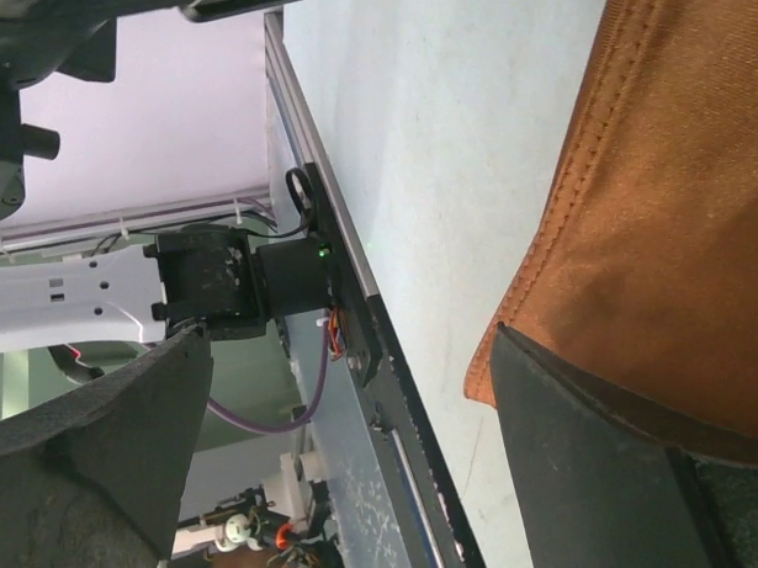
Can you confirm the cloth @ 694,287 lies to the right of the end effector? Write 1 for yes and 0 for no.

1

